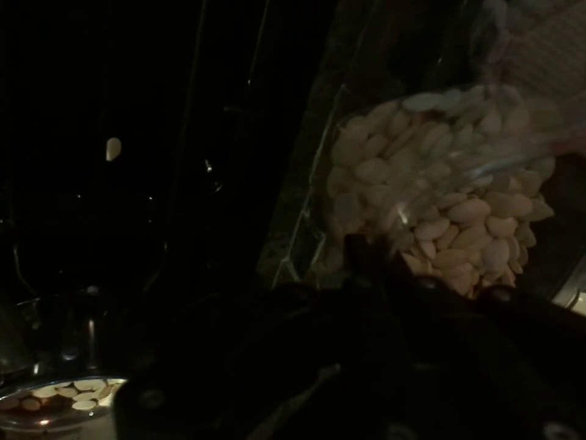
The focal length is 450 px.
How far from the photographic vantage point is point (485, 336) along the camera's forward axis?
0.10 meters

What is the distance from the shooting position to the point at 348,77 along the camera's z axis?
15.34 inches

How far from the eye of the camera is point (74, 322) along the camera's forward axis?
32.8 centimetres

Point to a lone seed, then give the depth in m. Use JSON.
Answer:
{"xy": [113, 148], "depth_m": 0.319}

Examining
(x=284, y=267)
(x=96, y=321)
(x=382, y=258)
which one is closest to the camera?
(x=382, y=258)

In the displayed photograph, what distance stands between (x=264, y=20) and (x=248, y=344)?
259 millimetres

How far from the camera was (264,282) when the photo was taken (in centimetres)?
51.2

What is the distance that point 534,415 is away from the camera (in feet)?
0.24

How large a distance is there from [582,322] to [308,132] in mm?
325

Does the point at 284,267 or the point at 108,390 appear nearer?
the point at 108,390

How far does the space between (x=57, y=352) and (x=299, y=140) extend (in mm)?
257

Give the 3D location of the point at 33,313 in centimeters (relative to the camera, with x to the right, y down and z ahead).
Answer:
(-18.6, 6.7, 31.9)

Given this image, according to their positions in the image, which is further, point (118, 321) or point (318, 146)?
point (318, 146)

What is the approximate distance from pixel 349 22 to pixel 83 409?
415 mm

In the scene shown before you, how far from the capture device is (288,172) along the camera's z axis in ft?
1.41

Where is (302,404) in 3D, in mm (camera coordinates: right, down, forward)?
(2, 38, 91)

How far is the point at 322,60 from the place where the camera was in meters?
0.37

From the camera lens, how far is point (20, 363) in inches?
10.09
